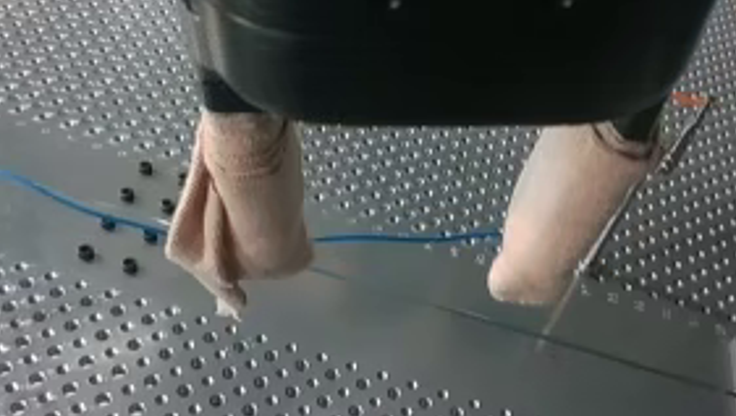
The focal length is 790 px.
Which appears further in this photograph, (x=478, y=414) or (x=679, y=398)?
(x=679, y=398)

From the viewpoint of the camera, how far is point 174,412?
0.456 meters

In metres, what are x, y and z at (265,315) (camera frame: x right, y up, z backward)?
(-0.066, -0.070, -0.516)

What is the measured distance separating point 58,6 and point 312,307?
15.49 inches

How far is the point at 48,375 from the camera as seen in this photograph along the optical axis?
0.458m

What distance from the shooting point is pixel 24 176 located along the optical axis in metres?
0.563

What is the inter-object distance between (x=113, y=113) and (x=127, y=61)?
0.235 feet

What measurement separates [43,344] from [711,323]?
1.494 feet

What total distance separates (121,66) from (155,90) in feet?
0.137

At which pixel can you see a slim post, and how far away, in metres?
(553,320), 0.559 metres

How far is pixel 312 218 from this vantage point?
1.919 ft

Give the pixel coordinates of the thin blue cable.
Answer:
[391,239]

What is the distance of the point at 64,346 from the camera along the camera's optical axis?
47.4 centimetres

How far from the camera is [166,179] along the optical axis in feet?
1.924

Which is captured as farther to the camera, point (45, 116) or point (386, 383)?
point (45, 116)

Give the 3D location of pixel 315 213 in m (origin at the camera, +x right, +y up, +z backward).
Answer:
(-0.039, -0.004, -0.590)

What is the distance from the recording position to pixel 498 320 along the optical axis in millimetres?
549

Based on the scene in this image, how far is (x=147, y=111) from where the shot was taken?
2.092 ft

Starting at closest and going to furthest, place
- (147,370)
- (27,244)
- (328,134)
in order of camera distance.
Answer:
1. (147,370)
2. (27,244)
3. (328,134)
